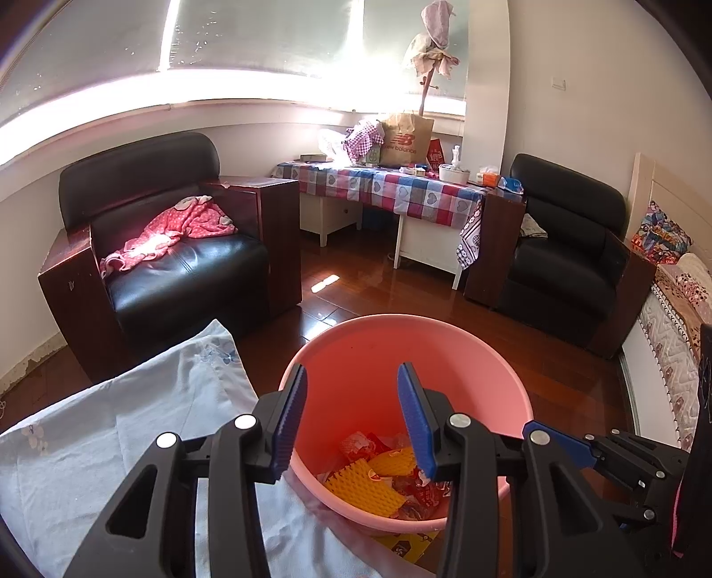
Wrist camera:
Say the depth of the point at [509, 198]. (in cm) About 100.7 centimetres from the camera.
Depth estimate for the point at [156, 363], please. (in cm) About 24.5 centimetres from the camera.
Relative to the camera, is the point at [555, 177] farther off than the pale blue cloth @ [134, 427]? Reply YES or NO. YES
